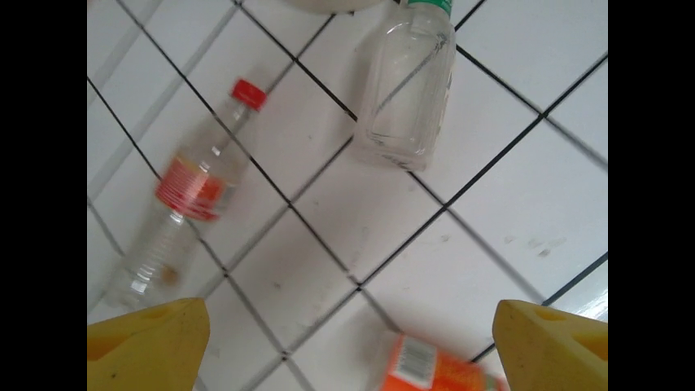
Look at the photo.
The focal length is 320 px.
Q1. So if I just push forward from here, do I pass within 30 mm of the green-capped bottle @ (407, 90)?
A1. no

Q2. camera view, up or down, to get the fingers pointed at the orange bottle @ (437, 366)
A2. down

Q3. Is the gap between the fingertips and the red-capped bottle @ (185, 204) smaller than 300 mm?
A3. yes

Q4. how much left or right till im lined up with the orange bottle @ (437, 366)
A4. right: 59 mm

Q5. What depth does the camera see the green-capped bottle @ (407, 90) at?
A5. roughly 230 mm

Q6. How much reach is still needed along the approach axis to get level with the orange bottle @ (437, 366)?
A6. roughly 71 mm

